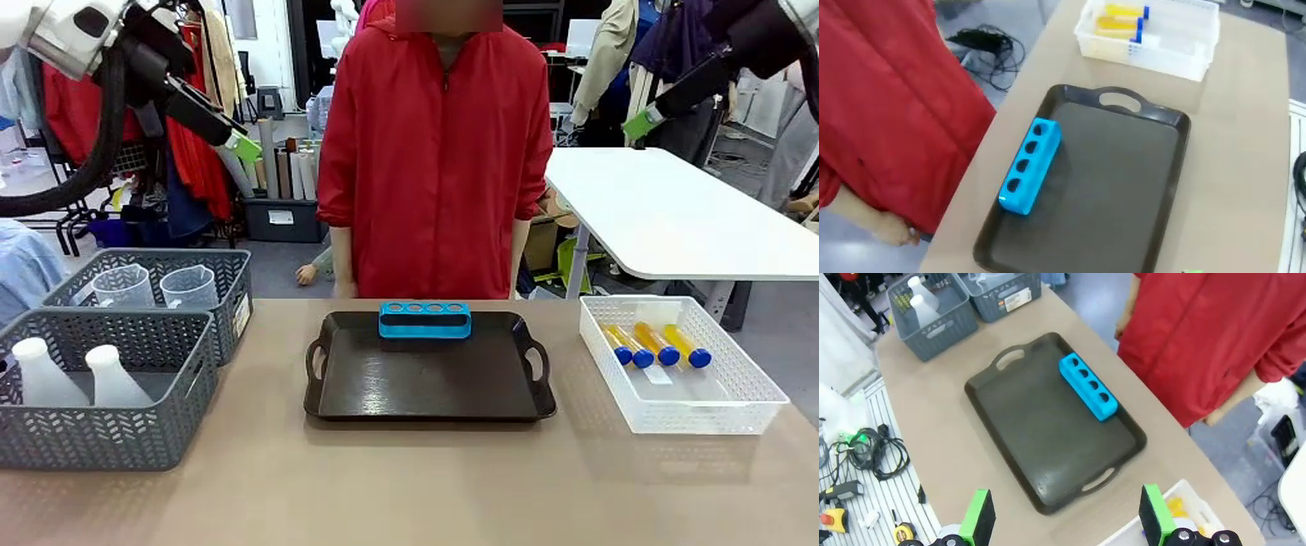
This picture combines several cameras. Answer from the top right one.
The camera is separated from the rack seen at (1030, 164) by 60 cm.
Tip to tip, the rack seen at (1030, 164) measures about 18 cm.
